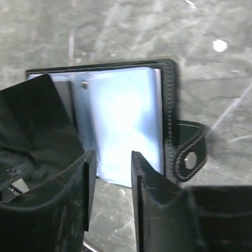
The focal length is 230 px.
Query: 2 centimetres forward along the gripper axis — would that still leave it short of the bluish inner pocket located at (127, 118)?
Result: yes
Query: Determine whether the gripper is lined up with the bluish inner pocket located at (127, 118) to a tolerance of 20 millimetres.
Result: yes
